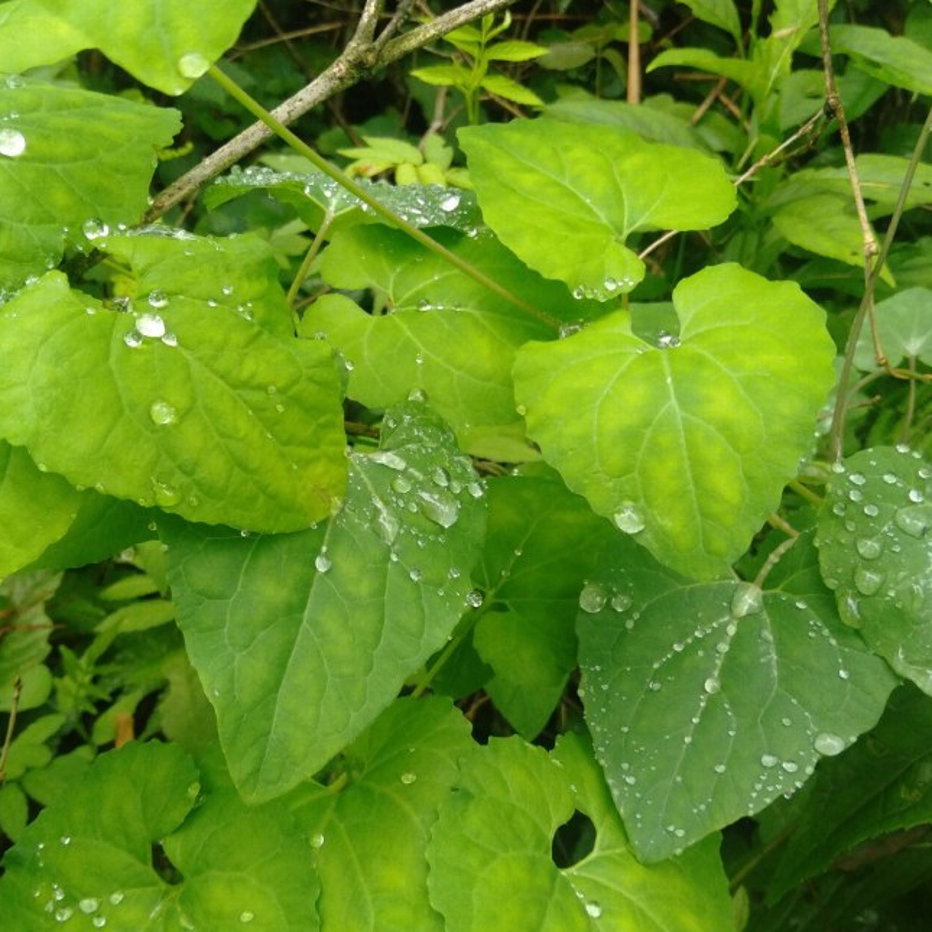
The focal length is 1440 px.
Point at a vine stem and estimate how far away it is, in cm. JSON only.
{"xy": [369, 197], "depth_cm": 32.2}
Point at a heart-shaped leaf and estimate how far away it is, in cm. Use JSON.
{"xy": [597, 918], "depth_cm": 30.9}
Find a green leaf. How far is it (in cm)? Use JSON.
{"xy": [367, 913], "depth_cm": 30.3}
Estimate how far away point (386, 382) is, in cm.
32.5
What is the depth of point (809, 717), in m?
0.308
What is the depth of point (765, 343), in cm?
29.9
